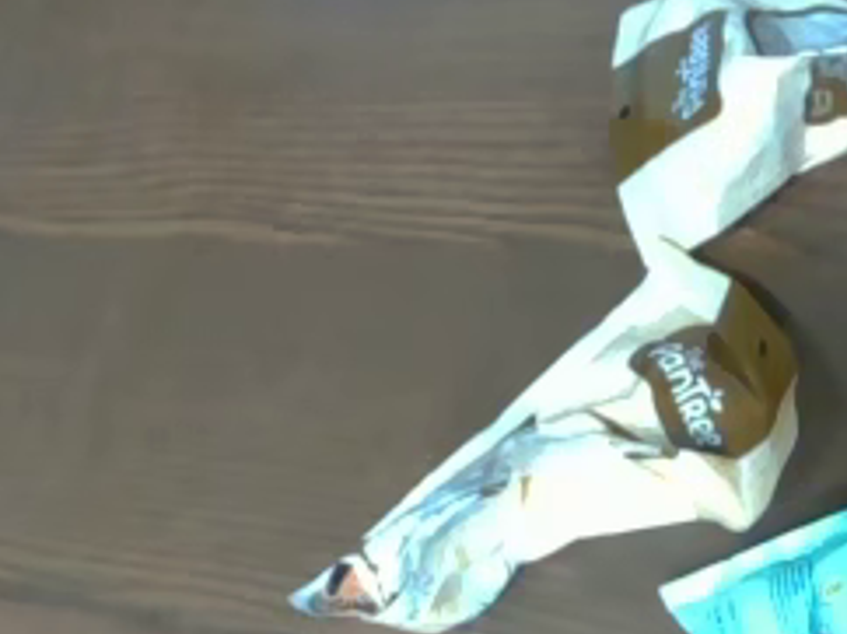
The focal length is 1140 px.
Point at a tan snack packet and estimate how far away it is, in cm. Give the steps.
Location: (645, 436)
Endpoints: (456, 625), (764, 314)
Size in the image = √((764 − 456)² + (625 − 314)²) = 438 px
Real size ≈ 17.3 cm
Distance = focal length × real size / size in the image = 1140 × 17.3 / 438 = 45.0 cm
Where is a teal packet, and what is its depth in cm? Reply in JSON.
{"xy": [771, 611], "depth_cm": 39.5}
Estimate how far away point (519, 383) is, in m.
0.505
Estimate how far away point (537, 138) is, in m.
0.550
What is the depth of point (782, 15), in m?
0.521
